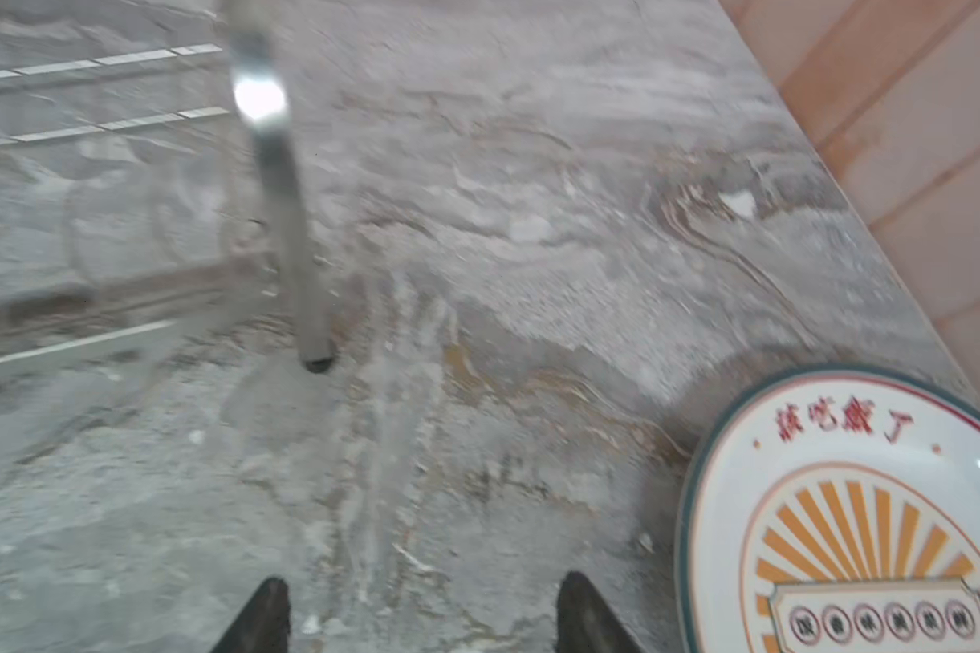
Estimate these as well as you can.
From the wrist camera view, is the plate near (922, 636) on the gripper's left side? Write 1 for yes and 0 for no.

0

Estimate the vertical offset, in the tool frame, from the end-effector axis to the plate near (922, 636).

12.8 centimeters down

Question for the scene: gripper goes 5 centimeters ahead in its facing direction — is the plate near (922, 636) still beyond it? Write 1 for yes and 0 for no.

1

